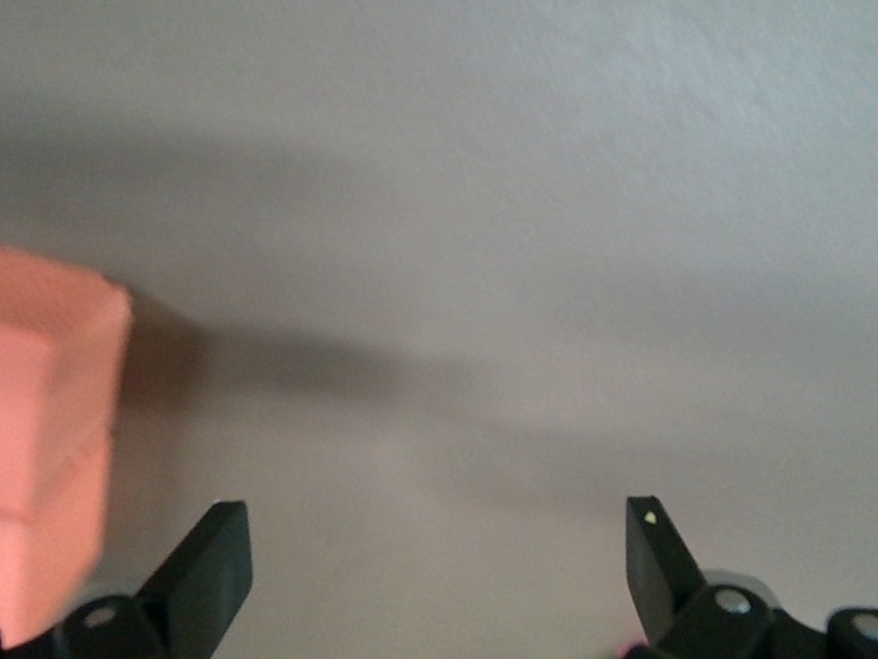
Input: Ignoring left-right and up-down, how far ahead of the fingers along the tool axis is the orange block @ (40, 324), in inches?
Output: Roughly 1.5 in.
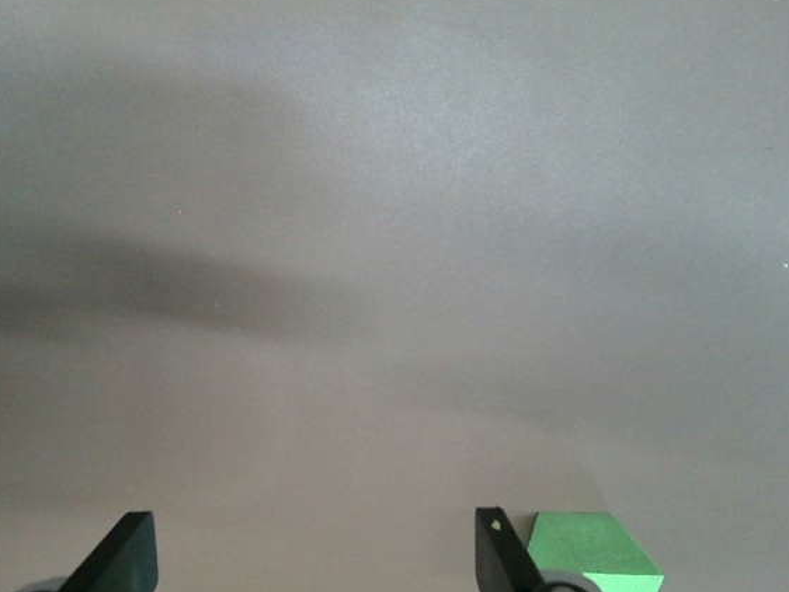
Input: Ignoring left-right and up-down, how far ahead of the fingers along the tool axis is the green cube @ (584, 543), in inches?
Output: Roughly 7.6 in.
